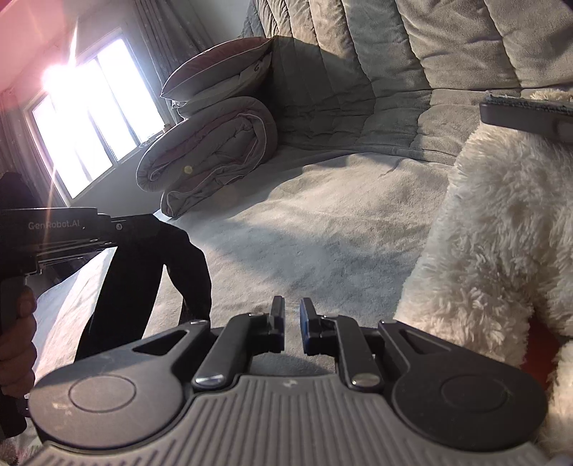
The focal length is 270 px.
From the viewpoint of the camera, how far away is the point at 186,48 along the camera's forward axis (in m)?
1.785

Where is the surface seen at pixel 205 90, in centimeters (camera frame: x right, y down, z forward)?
(-28.0, -49.4, 77.0)

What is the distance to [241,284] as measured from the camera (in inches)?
11.37

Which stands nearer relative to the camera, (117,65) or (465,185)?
(465,185)

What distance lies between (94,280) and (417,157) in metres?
1.020

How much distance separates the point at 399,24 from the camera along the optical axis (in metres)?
0.248

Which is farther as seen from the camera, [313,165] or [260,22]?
[260,22]

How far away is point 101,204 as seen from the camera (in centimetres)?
210.3

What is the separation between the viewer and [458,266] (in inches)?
4.06

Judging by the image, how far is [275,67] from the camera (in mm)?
775

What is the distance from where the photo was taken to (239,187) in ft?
2.349

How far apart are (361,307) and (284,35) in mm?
771

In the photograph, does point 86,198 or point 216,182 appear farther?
point 86,198

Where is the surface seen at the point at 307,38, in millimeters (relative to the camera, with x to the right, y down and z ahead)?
(45, -470, 502)

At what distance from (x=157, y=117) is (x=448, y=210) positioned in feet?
8.802

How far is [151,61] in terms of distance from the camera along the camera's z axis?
177.5 cm

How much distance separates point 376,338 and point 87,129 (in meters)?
2.964

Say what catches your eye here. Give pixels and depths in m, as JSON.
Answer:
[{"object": "grey bed cover", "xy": [304, 233], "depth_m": 0.311}]
